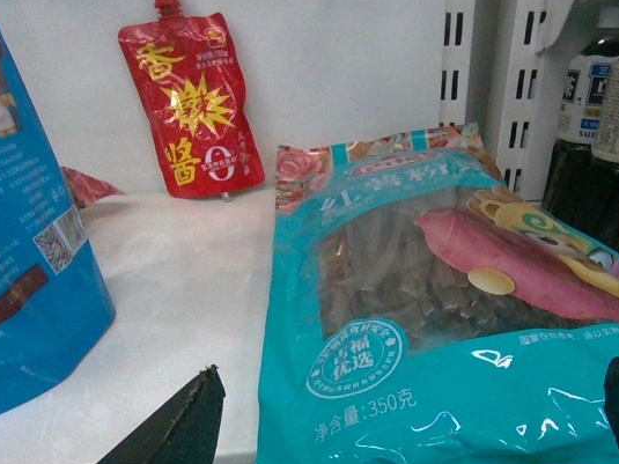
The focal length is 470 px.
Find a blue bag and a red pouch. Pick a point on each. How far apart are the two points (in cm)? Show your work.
Blue bag: at (35, 262), depth ≈ 20.9 cm
Red pouch: at (191, 105), depth ≈ 41.0 cm
Difference in the image plane ≈ 14.9 cm
Depth difference = 41.0 − 20.9 = 20.1 cm
Total distance = √(difference in the image plane² + depth difference²) = √(14.9² + 20.1²) = 25.0 cm
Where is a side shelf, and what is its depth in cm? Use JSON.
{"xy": [163, 296], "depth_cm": 29.1}
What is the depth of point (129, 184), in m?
0.455
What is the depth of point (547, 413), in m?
0.150
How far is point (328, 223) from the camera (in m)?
0.313
